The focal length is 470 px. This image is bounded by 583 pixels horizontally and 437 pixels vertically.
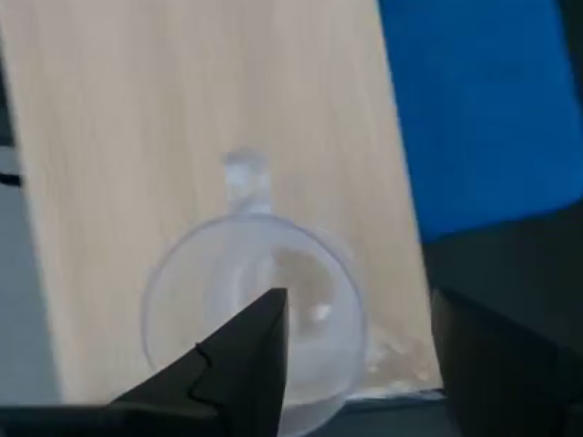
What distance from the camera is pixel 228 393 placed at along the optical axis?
61 millimetres

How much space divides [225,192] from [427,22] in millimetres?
229

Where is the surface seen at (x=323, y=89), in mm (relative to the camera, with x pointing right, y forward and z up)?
(15, 222, 61)

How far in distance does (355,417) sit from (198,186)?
0.24 meters

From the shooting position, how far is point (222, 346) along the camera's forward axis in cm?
7.6

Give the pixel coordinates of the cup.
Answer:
(224,281)

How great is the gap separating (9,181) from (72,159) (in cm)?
109.4

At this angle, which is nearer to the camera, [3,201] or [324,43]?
[324,43]

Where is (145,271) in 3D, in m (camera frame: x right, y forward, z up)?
(-0.073, 0.236, -0.027)

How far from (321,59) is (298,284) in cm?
10.7

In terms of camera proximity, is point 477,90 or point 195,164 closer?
point 195,164

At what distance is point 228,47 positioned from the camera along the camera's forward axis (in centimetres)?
23.1

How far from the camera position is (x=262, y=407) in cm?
7.8

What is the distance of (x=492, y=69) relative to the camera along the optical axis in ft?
1.13

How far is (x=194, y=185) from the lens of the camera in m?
0.23

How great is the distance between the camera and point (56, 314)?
244 millimetres

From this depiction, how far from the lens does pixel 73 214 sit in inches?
9.59

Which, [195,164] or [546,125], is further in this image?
[546,125]
